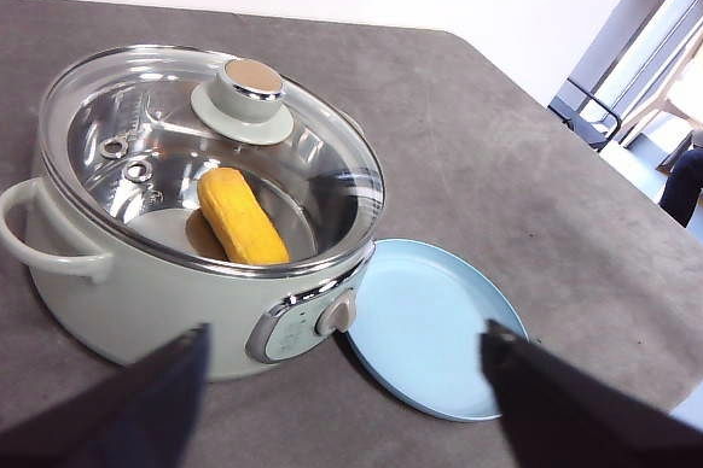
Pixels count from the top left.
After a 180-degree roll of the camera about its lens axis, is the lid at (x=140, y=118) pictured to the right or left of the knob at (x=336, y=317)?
right
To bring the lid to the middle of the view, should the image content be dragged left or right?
right
